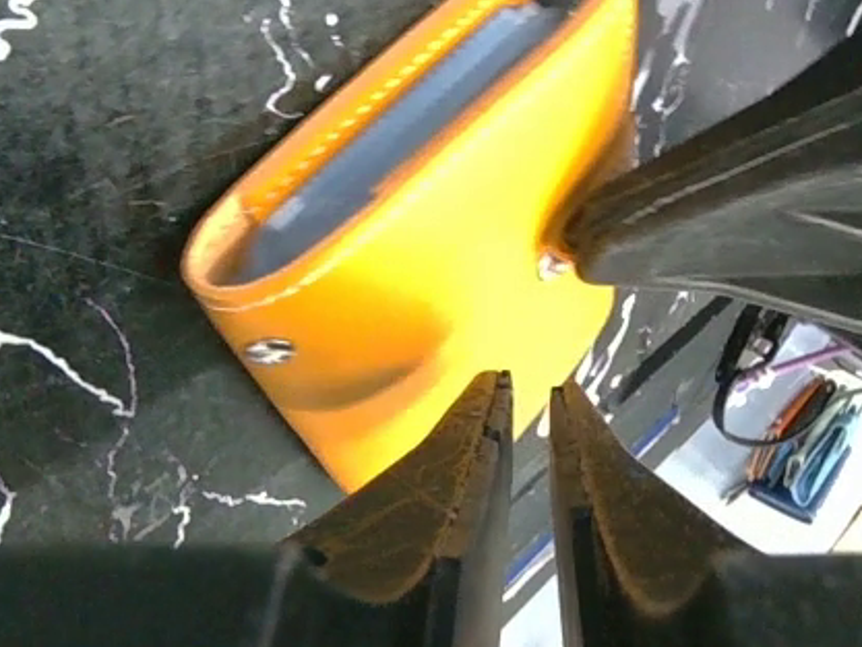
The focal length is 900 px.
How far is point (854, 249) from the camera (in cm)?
17.0
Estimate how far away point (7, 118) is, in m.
0.089
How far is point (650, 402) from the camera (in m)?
0.412
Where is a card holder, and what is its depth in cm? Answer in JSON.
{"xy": [377, 286], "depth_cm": 12.9}
